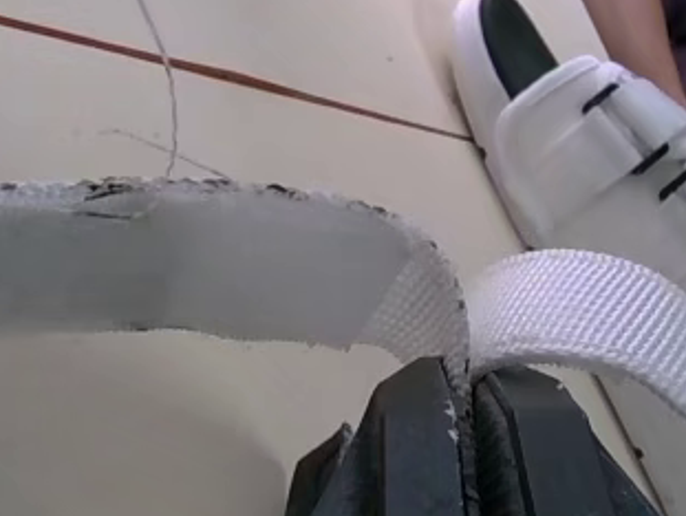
How far off is the surface at (534, 400) from the surface at (556, 270)?

about 2.3 cm

What distance separates the surface at (124, 43) from the camera?

about 16.3 cm

Which is the closer of the two, the surface at (556, 270) or the surface at (512, 67)?

the surface at (556, 270)

the depth at the surface at (188, 241)?

about 8.5 cm

As seen in the photo, which lies farther from the camera: the surface at (654, 144) or the surface at (534, 400)?

the surface at (654, 144)

Would the surface at (78, 40) be more than 8 cm from the camera in this shot? (yes/no)

yes

what is distance between the surface at (124, 43) and the surface at (654, 144)

about 19.5 cm

